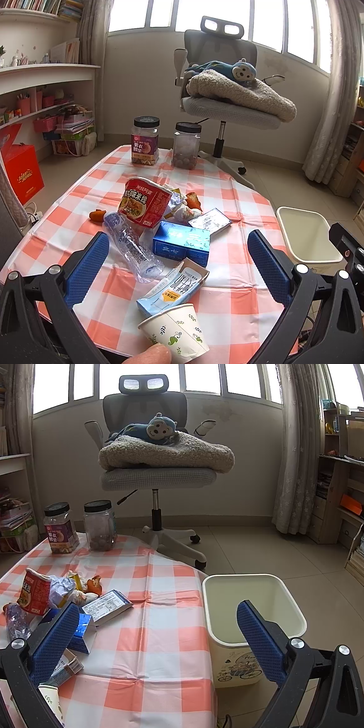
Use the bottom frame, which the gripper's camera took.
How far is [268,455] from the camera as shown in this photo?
1379 millimetres

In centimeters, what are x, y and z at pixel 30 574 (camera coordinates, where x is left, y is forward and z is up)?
(30.6, 30.4, -5.8)

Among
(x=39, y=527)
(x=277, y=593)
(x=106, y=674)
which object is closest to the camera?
(x=106, y=674)

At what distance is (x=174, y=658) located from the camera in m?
0.287

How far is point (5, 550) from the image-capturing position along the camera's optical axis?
1.097 meters

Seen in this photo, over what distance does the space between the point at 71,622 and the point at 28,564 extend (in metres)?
0.634

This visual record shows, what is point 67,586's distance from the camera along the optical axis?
37.0 cm

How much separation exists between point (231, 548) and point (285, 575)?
40.9cm

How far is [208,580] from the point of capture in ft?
1.624

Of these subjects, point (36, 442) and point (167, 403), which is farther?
point (36, 442)

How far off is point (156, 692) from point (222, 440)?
153.9 cm

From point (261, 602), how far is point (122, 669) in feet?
1.389

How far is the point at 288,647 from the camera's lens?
0.066 m

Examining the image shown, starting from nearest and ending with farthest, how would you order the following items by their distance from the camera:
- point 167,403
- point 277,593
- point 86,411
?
point 277,593
point 167,403
point 86,411

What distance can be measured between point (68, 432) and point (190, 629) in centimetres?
158.0

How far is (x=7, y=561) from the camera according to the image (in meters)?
1.002

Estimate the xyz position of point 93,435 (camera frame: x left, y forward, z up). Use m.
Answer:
(0.413, 0.766, 0.549)

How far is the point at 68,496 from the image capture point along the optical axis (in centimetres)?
134.6

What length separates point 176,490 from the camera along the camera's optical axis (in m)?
1.460

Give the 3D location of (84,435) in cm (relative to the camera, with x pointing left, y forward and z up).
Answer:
(71.4, 116.4, 85.8)

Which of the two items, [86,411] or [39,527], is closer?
[86,411]

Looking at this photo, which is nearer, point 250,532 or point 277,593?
point 277,593

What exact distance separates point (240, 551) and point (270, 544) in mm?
290
